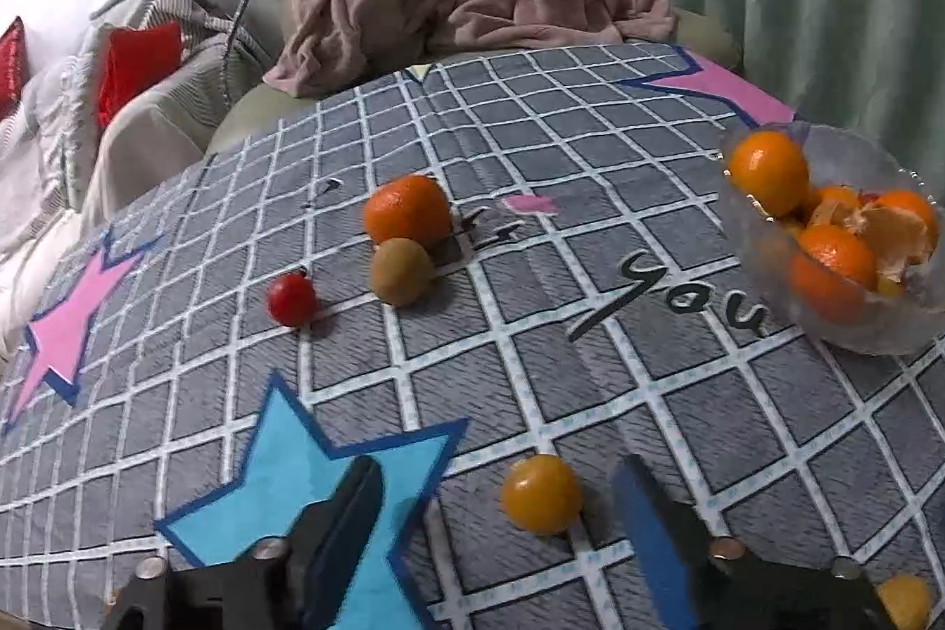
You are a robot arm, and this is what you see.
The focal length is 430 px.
### I want the one farther from the camera, the small orange or the red tomato.
the red tomato

### I'm about to grab the kiwi. How wide is it?
1.0 in

### Which one is less deep in the scene, the kiwi or the pink blanket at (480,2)?
the kiwi

